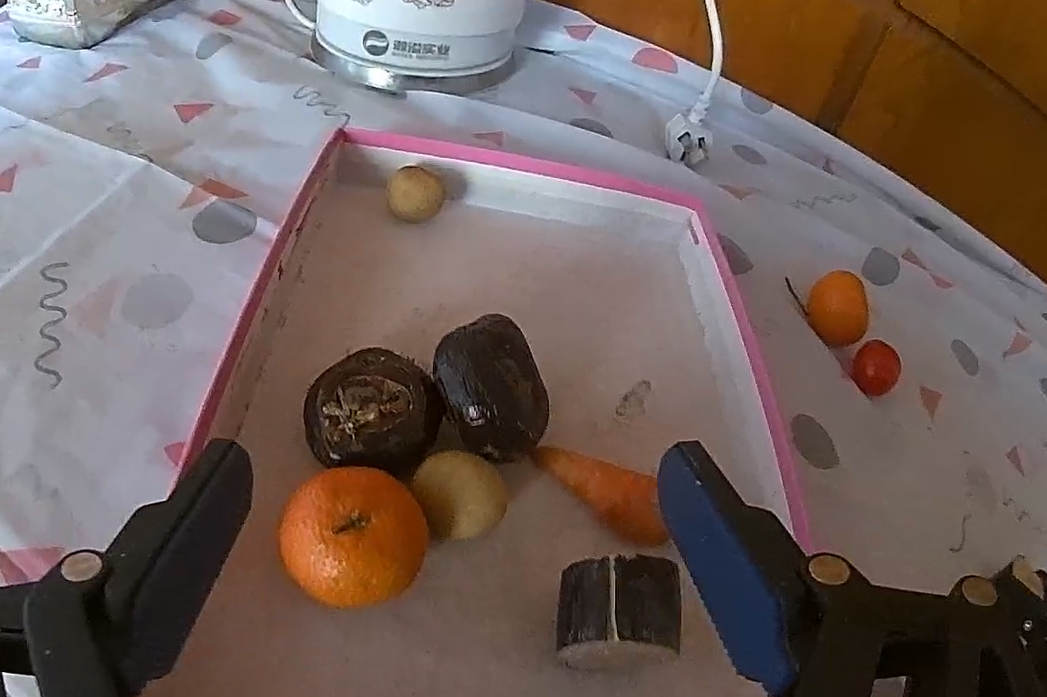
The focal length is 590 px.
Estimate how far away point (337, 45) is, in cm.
37.1
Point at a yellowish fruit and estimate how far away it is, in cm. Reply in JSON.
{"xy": [459, 493], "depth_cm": 15.6}
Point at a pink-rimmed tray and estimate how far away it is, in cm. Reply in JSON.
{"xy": [516, 163], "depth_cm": 27.7}
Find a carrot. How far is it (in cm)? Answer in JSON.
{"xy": [603, 495], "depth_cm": 17.2}
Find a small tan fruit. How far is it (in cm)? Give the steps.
Location: (413, 191)
Edge pixels: (386, 194), (448, 194)
Span in the image = 448 - 386 = 62 px
Actual span ≈ 2.8 cm
Depth = focal length · actual span / span in the image = 590 · 2.8 / 62 = 26.6 cm
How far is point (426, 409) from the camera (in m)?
0.173
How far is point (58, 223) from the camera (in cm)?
23.5
